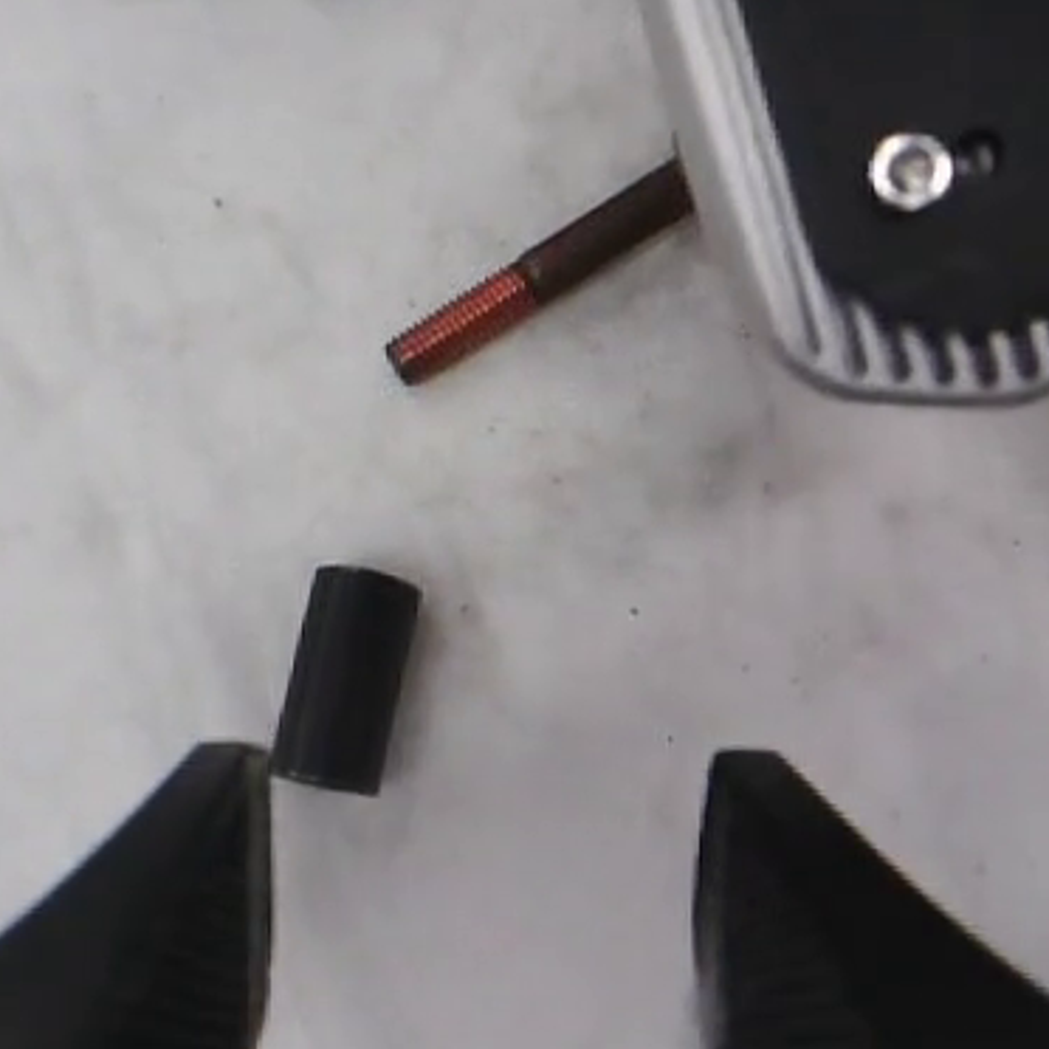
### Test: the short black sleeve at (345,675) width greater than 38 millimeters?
No

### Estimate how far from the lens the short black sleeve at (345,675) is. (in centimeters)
Approximately 21.3 centimeters

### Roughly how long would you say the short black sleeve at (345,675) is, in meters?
Approximately 0.034 meters

